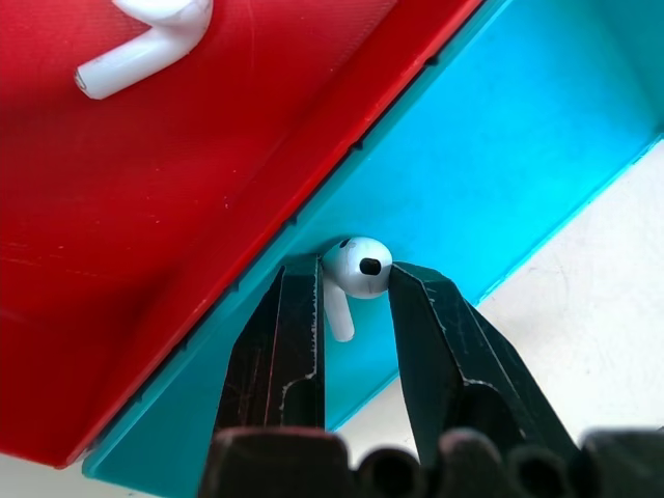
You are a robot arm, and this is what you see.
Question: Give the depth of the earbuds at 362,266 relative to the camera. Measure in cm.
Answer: Depth: 9.9 cm.

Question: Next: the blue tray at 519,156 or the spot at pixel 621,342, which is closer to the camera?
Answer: the blue tray at 519,156

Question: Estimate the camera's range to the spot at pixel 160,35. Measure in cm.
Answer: The depth is 7.4 cm.

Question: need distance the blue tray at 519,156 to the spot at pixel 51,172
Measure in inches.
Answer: It comes to 4.3 in.

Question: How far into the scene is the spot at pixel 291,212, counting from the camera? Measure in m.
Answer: About 0.073 m from the camera.

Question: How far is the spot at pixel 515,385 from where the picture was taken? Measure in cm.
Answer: Roughly 6.2 cm.

